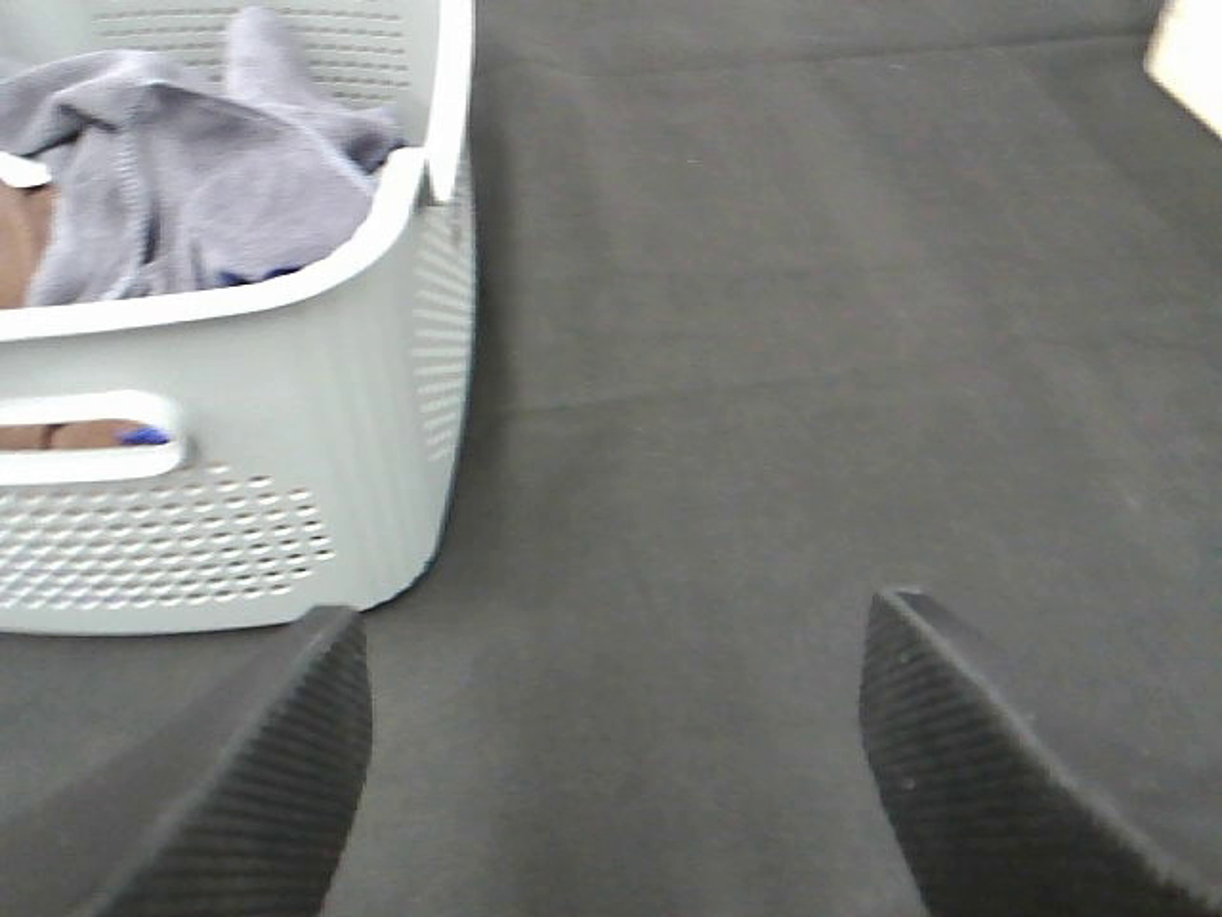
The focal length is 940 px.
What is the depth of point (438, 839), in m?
0.342
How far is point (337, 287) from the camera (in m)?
0.255
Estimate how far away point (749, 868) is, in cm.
33.7
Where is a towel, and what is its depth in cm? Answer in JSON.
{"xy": [191, 174], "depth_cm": 43.5}
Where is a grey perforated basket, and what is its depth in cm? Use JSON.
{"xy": [285, 440], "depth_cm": 29.6}
